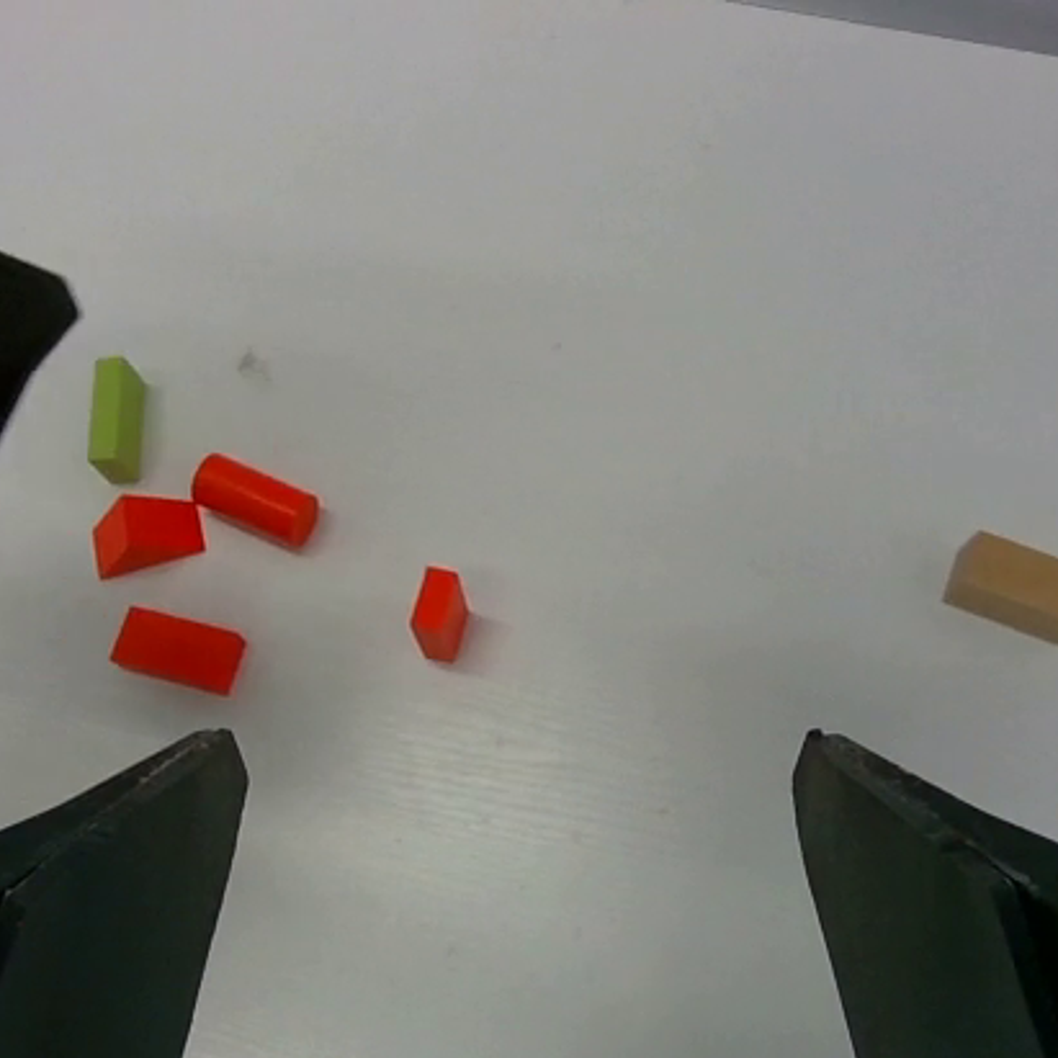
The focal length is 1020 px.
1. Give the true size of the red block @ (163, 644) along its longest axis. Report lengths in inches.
2.1 in.
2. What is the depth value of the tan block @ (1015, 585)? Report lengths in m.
0.393 m.
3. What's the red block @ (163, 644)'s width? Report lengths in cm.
2.5 cm.
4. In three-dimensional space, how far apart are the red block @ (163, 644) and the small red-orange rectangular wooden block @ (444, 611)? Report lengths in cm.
12.4 cm.
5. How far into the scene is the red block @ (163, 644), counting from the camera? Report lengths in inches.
16.4 in.
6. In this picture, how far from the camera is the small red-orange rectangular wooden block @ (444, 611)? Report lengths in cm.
38.2 cm.
